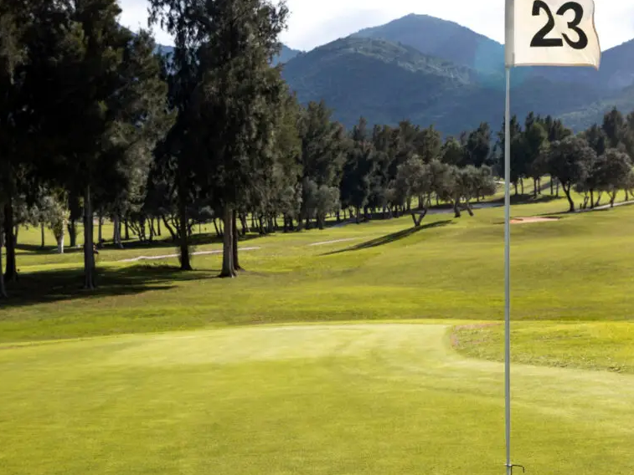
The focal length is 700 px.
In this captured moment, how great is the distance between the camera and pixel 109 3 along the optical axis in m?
48.3

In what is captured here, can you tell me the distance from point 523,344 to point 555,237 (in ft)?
183

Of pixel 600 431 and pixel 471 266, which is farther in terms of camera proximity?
pixel 471 266

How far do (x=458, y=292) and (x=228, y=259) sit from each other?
785 inches

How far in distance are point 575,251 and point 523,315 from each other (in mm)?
21885

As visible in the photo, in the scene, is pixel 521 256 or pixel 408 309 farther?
pixel 521 256

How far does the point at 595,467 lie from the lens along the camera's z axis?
9.23 metres

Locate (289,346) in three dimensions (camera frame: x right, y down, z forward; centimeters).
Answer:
(-86, 342, 2180)

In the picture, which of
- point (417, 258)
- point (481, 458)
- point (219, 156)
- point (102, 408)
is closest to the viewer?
point (481, 458)

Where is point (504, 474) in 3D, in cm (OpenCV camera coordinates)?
(246, 312, 910)

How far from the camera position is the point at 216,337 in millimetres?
25427

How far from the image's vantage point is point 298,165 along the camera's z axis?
2449 inches

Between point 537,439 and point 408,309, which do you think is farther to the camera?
point 408,309

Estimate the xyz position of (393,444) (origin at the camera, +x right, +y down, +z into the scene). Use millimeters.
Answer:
(1161, 3156, 10587)

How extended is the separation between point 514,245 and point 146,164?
124 ft

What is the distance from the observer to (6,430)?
1209 centimetres

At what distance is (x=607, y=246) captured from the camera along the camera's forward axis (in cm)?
5763

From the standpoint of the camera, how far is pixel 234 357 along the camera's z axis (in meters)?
19.9

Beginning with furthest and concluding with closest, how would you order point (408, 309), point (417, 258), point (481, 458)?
point (417, 258) > point (408, 309) > point (481, 458)

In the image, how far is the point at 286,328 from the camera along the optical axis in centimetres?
2822

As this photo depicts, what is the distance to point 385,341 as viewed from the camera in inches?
867

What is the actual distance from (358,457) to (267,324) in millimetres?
24329

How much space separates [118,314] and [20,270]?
27675 millimetres
